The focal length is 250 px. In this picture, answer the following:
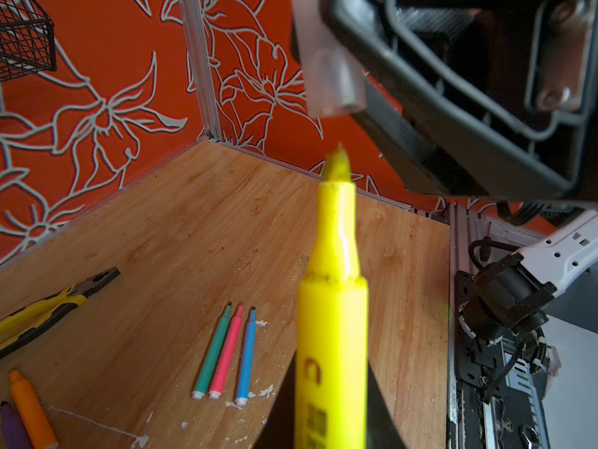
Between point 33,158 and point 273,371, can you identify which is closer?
point 273,371

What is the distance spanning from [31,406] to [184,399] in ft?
0.537

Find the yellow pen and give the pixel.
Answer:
[332,311]

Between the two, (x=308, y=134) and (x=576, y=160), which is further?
(x=308, y=134)

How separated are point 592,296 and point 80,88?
41.99 inches

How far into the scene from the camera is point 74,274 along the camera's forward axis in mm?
459

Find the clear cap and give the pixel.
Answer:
(328,78)

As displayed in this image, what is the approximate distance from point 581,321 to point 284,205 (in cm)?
62.2

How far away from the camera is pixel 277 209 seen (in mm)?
582

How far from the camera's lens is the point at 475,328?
38.2cm

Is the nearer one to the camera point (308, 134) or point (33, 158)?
point (33, 158)

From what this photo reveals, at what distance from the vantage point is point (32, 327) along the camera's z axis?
0.385 meters

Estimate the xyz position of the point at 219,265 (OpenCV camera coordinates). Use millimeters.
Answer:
(-142, 68, 480)

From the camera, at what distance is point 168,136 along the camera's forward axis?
69.6 centimetres

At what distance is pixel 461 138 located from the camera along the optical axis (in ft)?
0.207

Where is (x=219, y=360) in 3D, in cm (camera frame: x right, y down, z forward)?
(-10.7, 17.5, 36.7)

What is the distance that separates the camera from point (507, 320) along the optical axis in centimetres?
31.0

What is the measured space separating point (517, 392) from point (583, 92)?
46.4 centimetres

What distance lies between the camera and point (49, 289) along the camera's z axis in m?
0.440
